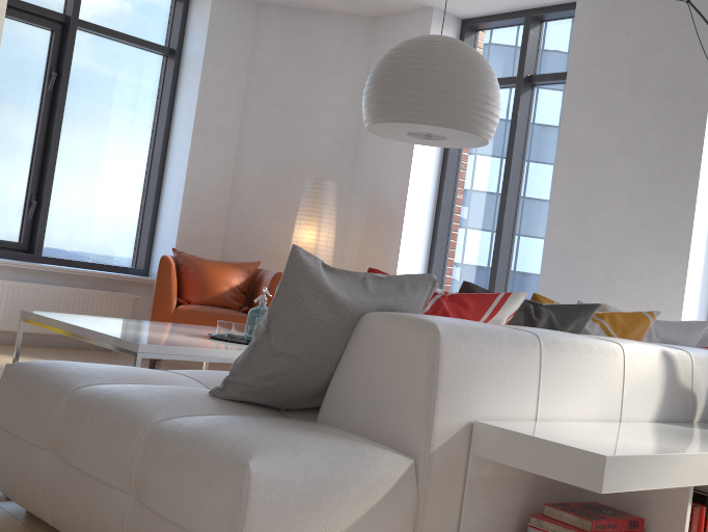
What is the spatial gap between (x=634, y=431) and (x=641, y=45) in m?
3.92

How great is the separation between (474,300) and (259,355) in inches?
28.1

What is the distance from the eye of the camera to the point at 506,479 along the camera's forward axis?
2.33 m

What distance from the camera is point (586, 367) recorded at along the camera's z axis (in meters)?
2.57

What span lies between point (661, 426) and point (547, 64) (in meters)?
4.61

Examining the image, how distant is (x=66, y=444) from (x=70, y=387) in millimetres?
173

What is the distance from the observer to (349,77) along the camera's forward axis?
299 inches

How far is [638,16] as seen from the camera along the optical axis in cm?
584

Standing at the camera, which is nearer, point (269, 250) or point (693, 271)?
point (693, 271)

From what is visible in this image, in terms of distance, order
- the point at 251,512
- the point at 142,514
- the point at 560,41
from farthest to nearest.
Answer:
the point at 560,41 > the point at 142,514 > the point at 251,512

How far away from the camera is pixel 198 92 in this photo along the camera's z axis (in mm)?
7312

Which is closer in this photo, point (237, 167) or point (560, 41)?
point (560, 41)

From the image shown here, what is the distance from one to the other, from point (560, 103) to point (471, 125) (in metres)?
3.20

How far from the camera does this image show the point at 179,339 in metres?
3.88

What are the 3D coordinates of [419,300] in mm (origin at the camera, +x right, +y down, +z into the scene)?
(177, 93, 2498)

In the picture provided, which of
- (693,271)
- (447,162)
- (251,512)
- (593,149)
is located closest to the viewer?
(251,512)

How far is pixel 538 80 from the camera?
6.84 m

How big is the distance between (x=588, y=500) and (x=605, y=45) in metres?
4.14

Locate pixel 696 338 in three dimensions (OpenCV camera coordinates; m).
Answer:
(1.29, 0.27, 3.55)

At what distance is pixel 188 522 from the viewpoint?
74.5 inches

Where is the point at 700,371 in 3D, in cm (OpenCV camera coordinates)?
(111, 34, 303)

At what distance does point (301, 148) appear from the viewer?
760 cm

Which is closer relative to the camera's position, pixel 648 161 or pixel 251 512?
pixel 251 512
